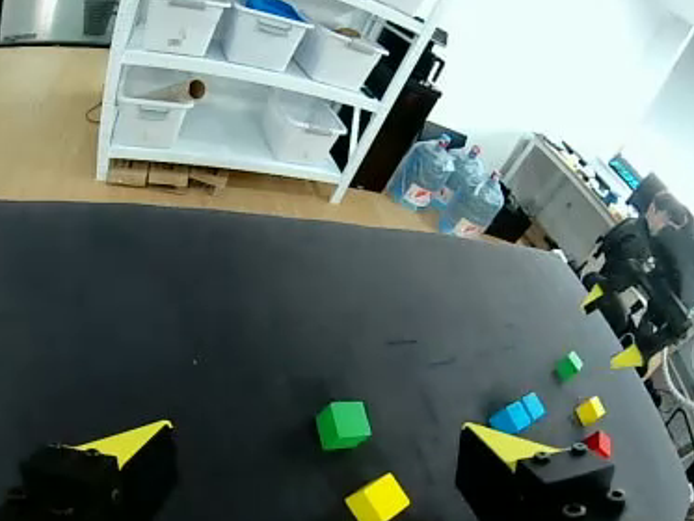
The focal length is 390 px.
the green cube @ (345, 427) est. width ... 4.1 cm
